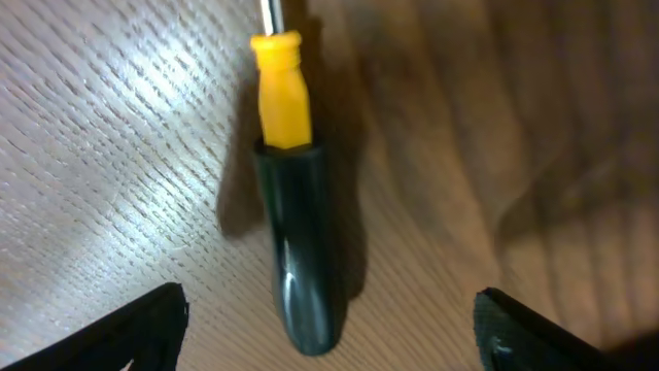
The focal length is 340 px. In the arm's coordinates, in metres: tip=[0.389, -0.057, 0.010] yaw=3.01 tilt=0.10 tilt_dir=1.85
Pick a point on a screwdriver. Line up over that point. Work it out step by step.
Screwdriver: pixel (289, 149)
Where the gripper would land: (328, 297)
Offset right in the picture ≈ -0.009 m
Offset up in the picture ≈ 0.045 m
Picture right, in the arm's axes = (cos(yaw), sin(yaw)) = (cos(3.01), sin(3.01)) = (-0.991, 0.131)
Picture up, in the arm's axes = (-sin(yaw), cos(yaw)) = (-0.131, -0.991)
Move = offset right × picture right + offset up × picture up = -0.009 × (-0.991, 0.131) + 0.045 × (-0.131, -0.991) = (0.003, -0.046) m
Goal = tip + move = (0.389, -0.057) + (0.003, -0.046) = (0.392, -0.103) m
Distance to move = √(0.003² + (-0.046)²) = 0.046 m
Lined up before the move (within 0.02 m)? 0.046 ≥ 0.02, so no
